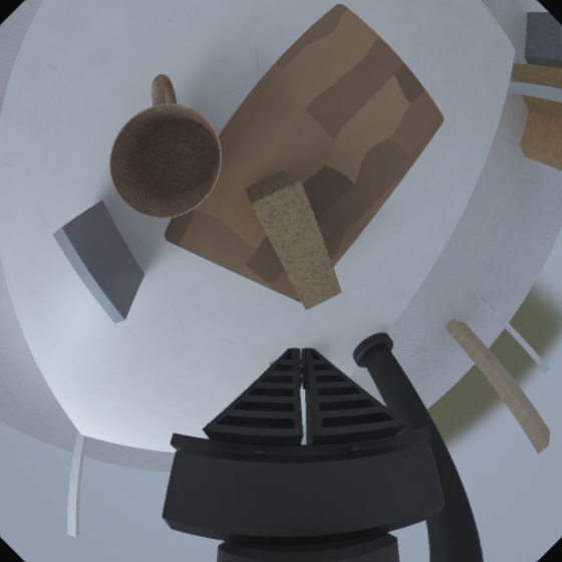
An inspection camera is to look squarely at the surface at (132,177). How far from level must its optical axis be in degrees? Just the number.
3
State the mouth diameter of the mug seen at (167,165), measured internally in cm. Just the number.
8.2
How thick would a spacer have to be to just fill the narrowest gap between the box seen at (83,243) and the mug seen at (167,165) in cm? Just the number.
6.1
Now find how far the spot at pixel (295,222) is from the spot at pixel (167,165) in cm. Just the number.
14.0
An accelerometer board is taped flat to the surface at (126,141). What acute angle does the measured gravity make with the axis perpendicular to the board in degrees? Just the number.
88
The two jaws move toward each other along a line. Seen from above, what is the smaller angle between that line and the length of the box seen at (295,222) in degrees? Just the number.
66
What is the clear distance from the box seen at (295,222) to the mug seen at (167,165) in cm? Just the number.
3.4
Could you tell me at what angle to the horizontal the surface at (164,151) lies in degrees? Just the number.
0
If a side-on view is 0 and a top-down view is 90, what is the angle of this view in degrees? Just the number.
54
